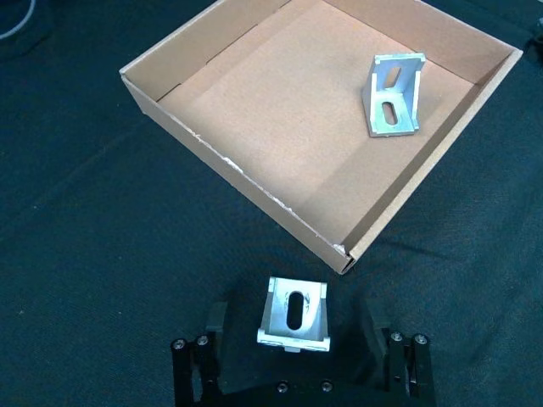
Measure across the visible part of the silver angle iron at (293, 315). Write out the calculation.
Actual size ≈ 3.4 cm
Edge pixels: (263, 312), (326, 319)
Size in pixels = √((326 - 263)² + (319 - 312)²) = 63 px
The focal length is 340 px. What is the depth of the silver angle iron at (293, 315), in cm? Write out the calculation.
Distance = focal length × actual size / size in pixels = 340 × 3.4 / 63 = 18.3 cm
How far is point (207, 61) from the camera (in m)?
0.282
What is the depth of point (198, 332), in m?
0.198
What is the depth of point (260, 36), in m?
0.295
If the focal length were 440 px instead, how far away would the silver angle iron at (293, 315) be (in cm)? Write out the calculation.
Distance = focal length × actual size / size in pixels = 440 × 3.4 / 63 = 23.7 cm
